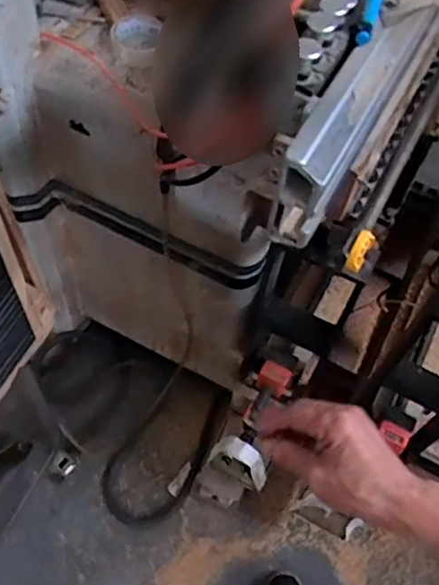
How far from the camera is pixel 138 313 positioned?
1496 mm

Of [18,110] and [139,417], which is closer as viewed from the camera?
[18,110]

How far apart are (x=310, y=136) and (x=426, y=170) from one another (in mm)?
1748

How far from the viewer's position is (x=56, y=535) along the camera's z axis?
1422 millimetres

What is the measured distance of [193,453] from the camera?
1.562 metres

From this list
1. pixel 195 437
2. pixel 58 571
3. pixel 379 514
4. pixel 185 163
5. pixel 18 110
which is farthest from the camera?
pixel 195 437

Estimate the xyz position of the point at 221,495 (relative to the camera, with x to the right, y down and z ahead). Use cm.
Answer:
(0.4, 50.4, 145.1)

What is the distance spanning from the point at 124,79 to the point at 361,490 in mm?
763

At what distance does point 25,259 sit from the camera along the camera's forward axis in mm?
858

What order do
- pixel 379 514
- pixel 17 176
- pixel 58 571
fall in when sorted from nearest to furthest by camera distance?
1. pixel 379 514
2. pixel 17 176
3. pixel 58 571

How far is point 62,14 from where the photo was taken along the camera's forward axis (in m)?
1.037

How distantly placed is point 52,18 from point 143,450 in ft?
3.441

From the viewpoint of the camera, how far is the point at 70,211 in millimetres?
1277

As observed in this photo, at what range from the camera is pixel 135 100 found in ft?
3.100

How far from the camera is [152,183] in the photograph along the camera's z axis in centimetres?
103.9

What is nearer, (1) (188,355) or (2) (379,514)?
(2) (379,514)

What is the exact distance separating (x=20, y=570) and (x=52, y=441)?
31.5cm

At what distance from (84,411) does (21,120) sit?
3.154ft

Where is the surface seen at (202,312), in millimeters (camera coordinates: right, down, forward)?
(-38, 45, 1315)

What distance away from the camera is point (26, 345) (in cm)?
92.2

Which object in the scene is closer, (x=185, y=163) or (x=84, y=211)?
(x=185, y=163)

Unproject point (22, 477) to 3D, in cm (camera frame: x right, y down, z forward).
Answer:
(-48.4, 45.6, 143.2)

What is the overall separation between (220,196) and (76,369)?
1.090m
